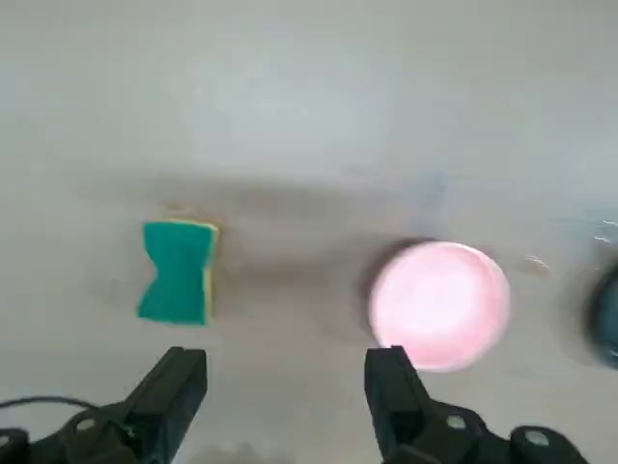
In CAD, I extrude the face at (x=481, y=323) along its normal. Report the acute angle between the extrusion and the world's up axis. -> approx. 61 degrees
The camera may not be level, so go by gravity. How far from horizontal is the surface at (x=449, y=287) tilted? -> approx. 8 degrees
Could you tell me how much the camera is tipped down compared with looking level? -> approx. 78 degrees
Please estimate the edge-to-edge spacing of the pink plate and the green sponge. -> approx. 15.7 cm
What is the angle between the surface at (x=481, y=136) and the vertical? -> approx. 90 degrees
